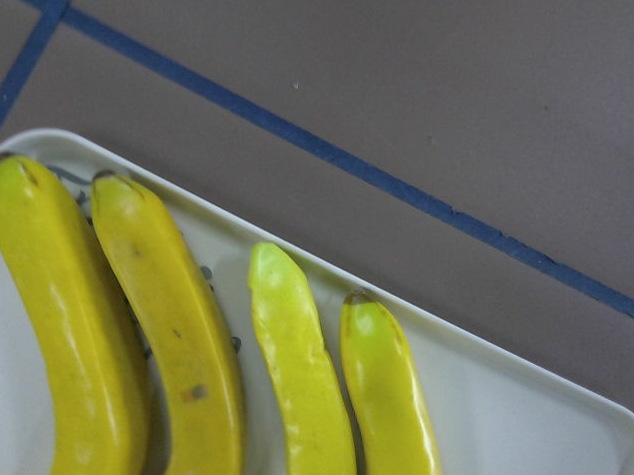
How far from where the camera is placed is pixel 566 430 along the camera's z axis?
253 mm

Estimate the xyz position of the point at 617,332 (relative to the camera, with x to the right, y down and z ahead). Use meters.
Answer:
(0.170, 0.054, 0.262)

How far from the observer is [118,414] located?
202mm

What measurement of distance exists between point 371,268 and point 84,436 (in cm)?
15.5

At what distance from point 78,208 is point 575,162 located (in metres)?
0.266

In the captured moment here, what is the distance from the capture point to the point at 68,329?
199 mm

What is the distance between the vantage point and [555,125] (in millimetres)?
265

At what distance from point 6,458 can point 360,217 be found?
214 mm

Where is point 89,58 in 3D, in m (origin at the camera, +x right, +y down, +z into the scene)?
(-0.118, -0.093, 0.243)

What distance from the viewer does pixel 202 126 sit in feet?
0.808

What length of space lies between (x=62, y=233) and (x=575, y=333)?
0.267 m

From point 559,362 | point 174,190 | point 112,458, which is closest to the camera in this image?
point 112,458

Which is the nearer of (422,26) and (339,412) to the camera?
(339,412)

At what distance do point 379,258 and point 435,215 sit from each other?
0.039 metres

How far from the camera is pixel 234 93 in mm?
249

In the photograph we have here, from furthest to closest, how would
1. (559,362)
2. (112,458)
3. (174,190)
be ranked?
(559,362) → (174,190) → (112,458)

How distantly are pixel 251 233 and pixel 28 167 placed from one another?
10.5 centimetres

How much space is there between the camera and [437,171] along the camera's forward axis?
25.7 cm

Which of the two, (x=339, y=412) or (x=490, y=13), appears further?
(x=490, y=13)

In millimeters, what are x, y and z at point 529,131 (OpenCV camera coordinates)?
(120, -60, 264)

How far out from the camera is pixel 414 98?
0.847 ft

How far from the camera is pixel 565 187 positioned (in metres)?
0.264

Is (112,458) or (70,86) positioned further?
(70,86)
